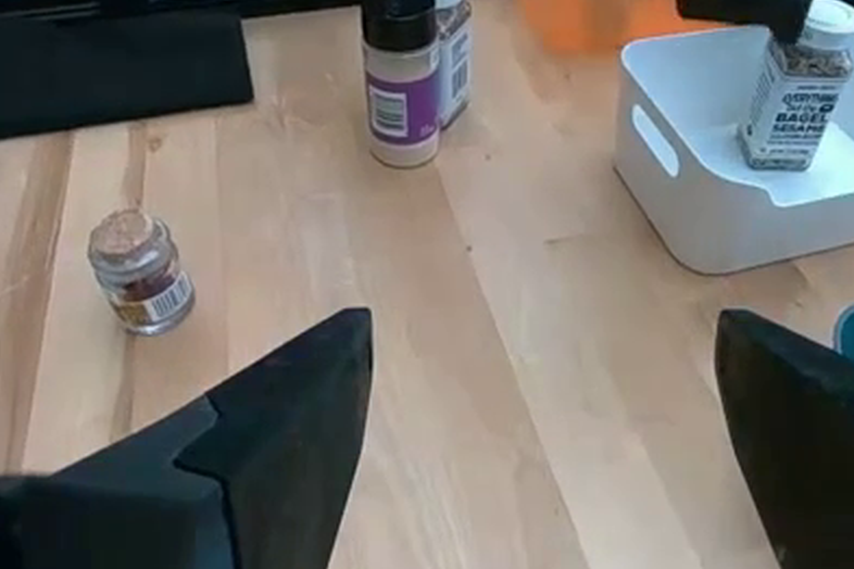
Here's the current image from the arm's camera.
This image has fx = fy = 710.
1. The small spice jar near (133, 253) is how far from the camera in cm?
About 33 centimeters.
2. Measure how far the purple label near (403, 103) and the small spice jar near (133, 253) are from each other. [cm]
About 18 centimeters.
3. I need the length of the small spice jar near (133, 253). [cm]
About 7 centimeters.
